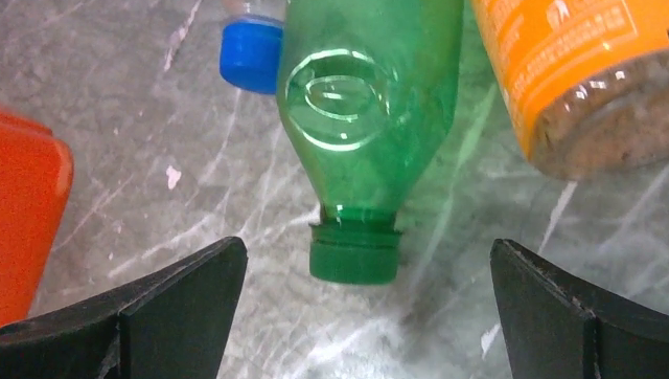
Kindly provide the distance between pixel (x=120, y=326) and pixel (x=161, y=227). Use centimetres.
17.3 cm

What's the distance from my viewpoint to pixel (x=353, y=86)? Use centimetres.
14.0 cm

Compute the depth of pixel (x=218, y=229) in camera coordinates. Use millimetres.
227 mm

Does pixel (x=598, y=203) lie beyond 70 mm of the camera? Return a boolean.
True

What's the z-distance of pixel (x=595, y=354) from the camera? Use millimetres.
72 mm

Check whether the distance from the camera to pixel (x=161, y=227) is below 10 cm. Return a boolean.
False

